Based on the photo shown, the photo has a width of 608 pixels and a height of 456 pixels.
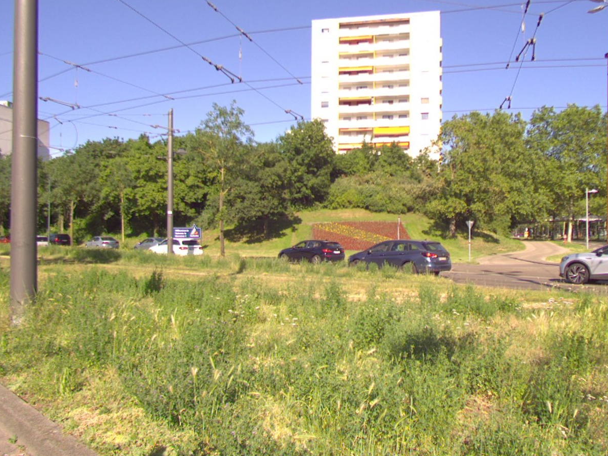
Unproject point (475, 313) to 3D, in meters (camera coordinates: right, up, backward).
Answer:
(2.96, -1.42, -8.59)

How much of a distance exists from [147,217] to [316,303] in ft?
167

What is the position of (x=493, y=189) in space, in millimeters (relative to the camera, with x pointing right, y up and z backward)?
(16658, 3310, -43478)

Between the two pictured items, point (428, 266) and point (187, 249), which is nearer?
point (428, 266)

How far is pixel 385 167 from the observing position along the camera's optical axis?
63145 mm

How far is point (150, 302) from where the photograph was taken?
9.87 meters

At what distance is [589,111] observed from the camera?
65181 mm

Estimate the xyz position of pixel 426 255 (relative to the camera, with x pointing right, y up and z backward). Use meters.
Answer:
(4.58, -0.98, -18.73)

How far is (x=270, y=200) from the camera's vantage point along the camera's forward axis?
44062 mm

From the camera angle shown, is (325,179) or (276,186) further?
(325,179)

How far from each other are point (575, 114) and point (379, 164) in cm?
2912

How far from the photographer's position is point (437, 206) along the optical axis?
44.0 metres

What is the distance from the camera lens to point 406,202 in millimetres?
52316

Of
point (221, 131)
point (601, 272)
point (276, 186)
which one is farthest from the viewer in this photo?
point (276, 186)

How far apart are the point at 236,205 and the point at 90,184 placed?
13.4 m

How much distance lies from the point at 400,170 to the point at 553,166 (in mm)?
25062

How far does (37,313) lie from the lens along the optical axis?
7271mm

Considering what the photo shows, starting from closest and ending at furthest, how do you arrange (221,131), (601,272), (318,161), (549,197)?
(601,272), (221,131), (318,161), (549,197)

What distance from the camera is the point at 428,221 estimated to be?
51.4 meters

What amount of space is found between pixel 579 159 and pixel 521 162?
8362 millimetres

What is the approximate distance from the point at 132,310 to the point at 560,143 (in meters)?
77.4

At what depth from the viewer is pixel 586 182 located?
6511cm

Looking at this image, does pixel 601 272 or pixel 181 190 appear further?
pixel 181 190
